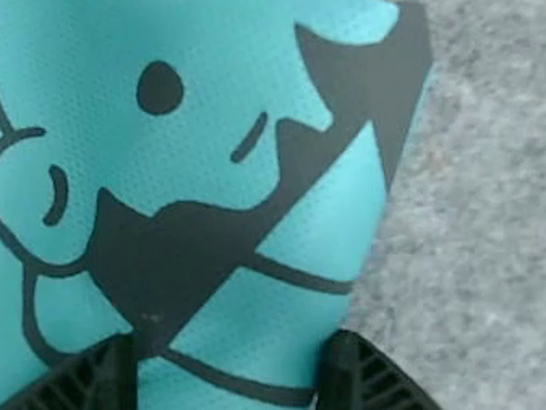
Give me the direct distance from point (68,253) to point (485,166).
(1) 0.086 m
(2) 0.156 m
(1) 0.086 m

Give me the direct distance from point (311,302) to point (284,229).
0.013 m

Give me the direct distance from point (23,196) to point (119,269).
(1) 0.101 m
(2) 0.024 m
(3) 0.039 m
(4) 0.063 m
(2) 0.024 m

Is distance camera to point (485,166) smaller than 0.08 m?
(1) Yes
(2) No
(2) No

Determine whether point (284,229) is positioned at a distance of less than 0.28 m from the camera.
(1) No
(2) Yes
(2) Yes

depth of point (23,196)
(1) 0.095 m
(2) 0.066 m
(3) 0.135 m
(3) 0.135 m

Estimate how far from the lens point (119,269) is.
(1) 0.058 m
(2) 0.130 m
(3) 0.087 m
(2) 0.130 m

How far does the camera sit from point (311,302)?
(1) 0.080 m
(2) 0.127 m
(2) 0.127 m

